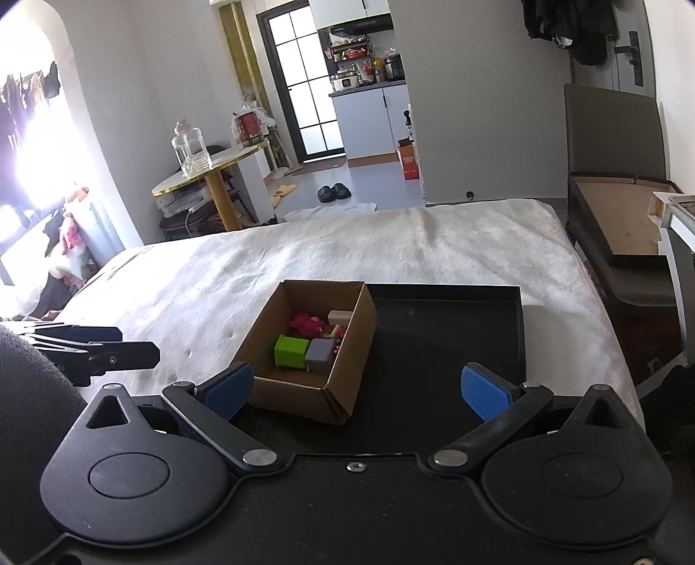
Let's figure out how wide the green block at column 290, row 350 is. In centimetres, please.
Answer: About 4.5 cm
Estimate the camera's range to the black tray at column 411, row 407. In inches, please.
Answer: About 15.0 in
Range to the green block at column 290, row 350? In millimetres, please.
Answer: About 442 mm
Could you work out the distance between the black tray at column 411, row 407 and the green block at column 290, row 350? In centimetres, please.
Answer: About 18.3 cm
